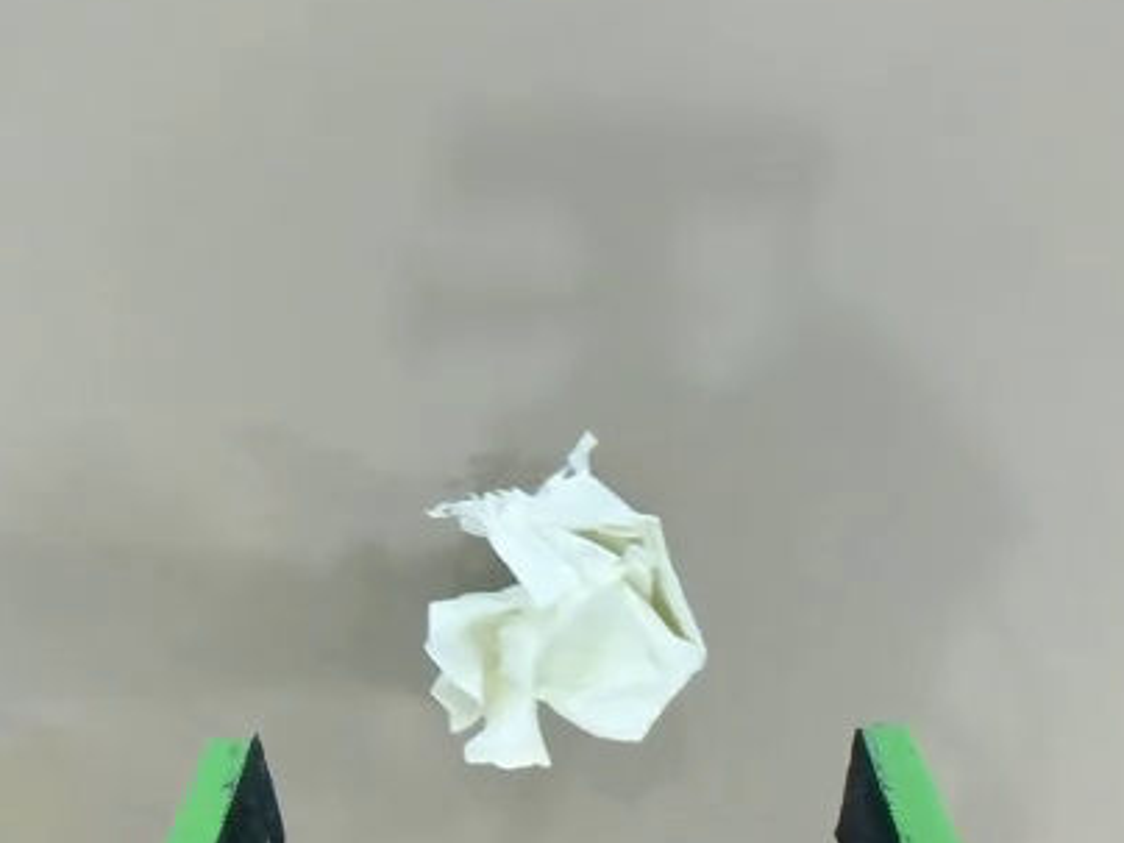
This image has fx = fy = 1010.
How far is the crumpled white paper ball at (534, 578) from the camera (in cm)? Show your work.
Real span: about 5.5 cm
Opposite edges: (502, 489), (591, 732)
Span in pixels = sqrt((591 - 502)^2 + (732 - 489)^2) = 259 px
Distance = focal length * real span / span in pixels = 1010 * 5.5 / 259 = 21.4 cm
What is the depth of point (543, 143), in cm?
20.6
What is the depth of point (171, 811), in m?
0.230
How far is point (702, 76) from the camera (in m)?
0.203
